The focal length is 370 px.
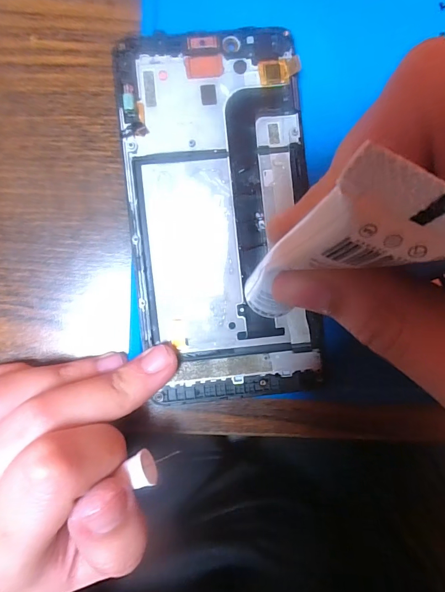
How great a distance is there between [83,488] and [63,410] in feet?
0.081

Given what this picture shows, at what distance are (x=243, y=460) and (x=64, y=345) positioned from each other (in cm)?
32.5

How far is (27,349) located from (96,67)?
0.121 metres

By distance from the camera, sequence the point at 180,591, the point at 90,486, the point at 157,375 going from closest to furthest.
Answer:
the point at 90,486 → the point at 157,375 → the point at 180,591

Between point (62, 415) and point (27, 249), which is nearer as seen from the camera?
point (62, 415)

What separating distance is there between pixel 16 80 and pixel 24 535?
0.168 metres

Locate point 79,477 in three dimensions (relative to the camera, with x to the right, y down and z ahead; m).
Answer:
(-0.041, 0.052, 0.107)

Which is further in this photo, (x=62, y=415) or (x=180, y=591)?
(x=180, y=591)

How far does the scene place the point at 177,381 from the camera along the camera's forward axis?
15.1cm

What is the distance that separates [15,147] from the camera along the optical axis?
154mm

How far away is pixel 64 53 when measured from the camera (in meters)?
0.155

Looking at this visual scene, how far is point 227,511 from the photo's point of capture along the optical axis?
1.137 ft

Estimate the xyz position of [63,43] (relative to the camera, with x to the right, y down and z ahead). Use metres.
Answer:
(-0.067, -0.106, 0.155)

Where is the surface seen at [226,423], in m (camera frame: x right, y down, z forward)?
(0.002, 0.054, 0.158)

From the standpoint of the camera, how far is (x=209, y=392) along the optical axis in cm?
15.1

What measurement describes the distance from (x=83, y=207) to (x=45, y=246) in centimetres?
2.3

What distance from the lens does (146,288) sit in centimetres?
14.9

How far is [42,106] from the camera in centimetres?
15.5

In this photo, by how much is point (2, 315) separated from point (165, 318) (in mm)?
68

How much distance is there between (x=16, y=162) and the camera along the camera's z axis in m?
0.154

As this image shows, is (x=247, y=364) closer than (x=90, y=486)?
No

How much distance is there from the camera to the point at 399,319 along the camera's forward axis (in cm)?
8.5

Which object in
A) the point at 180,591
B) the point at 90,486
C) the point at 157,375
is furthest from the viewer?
the point at 180,591
